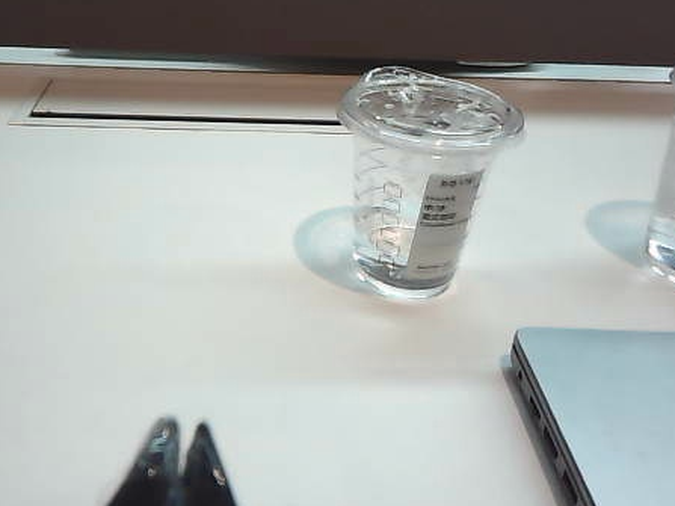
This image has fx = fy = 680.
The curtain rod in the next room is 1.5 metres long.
Relative to the TCP, is the white label located at (446, 222) off to the right? Answer yes or no.

Yes

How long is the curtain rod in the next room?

1.5 metres

Looking at this photo, what's the depth of the white label located at (446, 222)?

Around 37.7 cm

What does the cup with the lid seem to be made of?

It seems to be made of clear plastic.

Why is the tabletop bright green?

It isn't green; it's whitish.

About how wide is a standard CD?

A standard CD is about 12 centimetres across.

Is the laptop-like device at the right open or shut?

It appears to be shut.

